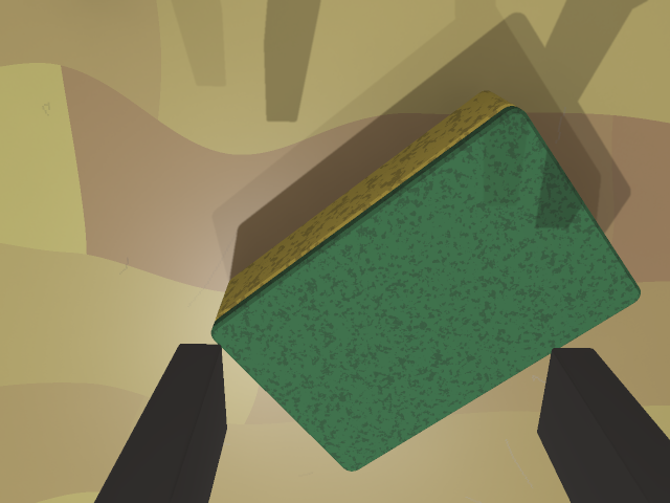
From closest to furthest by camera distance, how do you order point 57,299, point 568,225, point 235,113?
point 568,225 < point 235,113 < point 57,299

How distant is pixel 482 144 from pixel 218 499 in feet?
0.600

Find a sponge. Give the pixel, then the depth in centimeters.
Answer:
(424, 285), 16.8 centimeters

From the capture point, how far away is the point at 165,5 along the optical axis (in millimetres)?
171

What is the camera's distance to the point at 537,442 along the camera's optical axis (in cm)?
23.5

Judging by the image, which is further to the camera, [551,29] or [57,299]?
[57,299]

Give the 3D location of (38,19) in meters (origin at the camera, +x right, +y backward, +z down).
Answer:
(-0.087, -0.172, -0.068)

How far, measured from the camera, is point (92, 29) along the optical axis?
17.3 centimetres

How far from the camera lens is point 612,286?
0.169m

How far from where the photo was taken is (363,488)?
0.244 metres

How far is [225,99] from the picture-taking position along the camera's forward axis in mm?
181

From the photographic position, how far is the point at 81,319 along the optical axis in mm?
212

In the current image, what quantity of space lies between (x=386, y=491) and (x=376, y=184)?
138 mm

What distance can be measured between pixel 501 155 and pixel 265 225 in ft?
0.269

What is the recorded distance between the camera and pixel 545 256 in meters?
0.165

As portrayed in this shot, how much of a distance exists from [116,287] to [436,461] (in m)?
0.142

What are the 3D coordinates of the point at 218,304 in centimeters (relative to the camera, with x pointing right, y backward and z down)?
(-4.1, -21.0, 1.9)

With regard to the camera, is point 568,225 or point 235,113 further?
point 235,113
